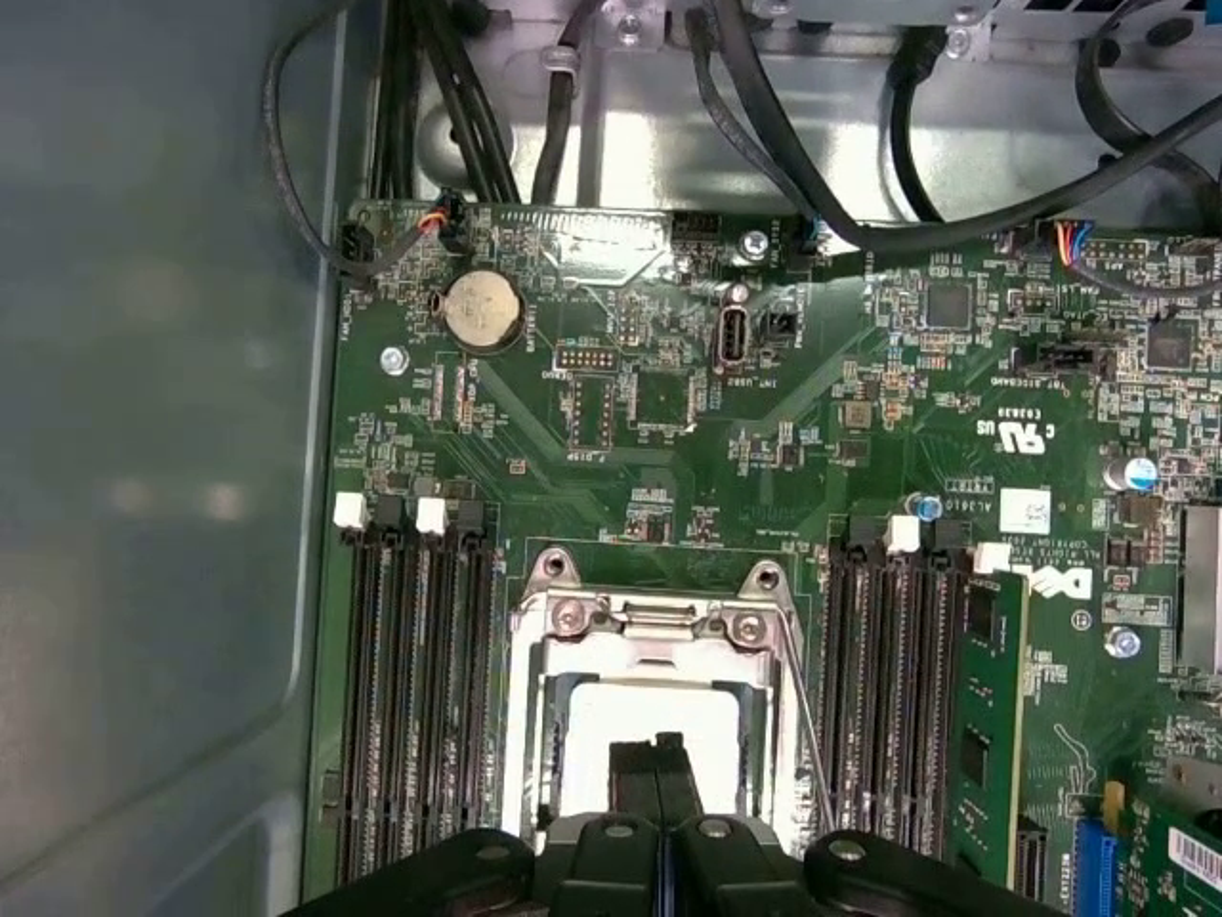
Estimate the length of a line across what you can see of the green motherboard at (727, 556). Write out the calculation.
Physical size ≈ 22.4 cm
Edges: (328, 549), (1183, 566)
Apparent size = sqrt((1183 - 328)^2 + (566 - 549)^2) = 855 px
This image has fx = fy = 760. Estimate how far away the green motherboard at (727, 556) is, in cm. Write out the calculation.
Depth = focal length * physical size / apparent size = 760 * 22.4 / 855 = 19.9 cm
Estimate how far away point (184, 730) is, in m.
0.148
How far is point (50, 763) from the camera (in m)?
0.113
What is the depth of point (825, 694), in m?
0.194
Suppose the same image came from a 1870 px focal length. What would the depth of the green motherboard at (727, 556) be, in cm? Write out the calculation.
Depth = focal length * physical size / apparent size = 1870 * 22.4 / 855 = 49.0 cm
